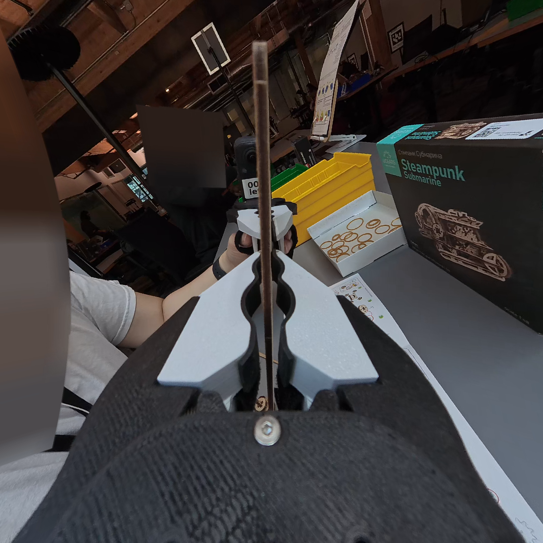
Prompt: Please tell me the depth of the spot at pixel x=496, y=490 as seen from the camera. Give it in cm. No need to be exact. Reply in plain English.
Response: Roughly 15 cm from the viewpoint.

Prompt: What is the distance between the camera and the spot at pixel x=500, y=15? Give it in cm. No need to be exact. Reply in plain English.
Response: It's roughly 160 cm from the lens.

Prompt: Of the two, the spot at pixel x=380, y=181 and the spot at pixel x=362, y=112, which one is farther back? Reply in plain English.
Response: It would be the spot at pixel x=362, y=112.

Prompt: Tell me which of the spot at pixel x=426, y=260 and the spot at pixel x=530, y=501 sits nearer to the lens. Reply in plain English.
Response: That would be the spot at pixel x=530, y=501.

